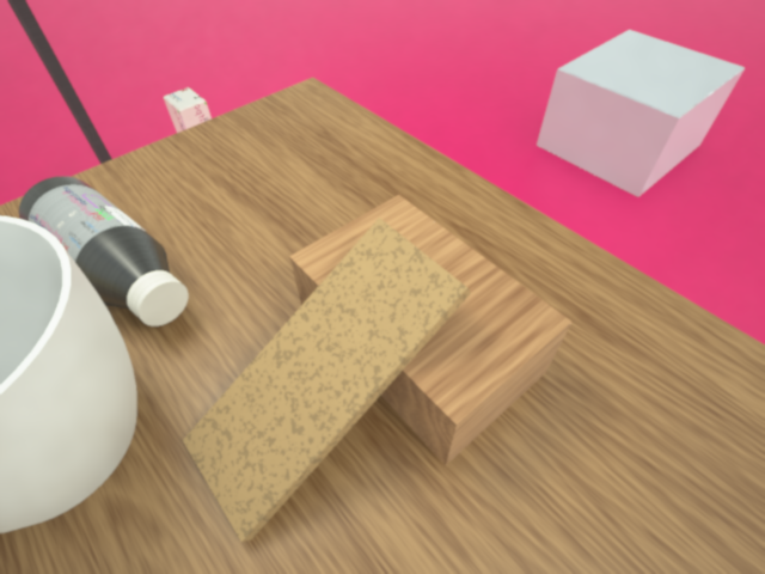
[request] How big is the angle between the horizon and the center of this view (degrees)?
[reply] 50°
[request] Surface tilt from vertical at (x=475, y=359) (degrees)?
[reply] 90°
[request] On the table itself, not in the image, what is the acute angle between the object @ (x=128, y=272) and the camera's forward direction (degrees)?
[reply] 48°
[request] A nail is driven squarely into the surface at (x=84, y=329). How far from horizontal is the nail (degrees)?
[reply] 1°
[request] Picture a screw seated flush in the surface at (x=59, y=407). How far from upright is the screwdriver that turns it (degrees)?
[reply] 88°
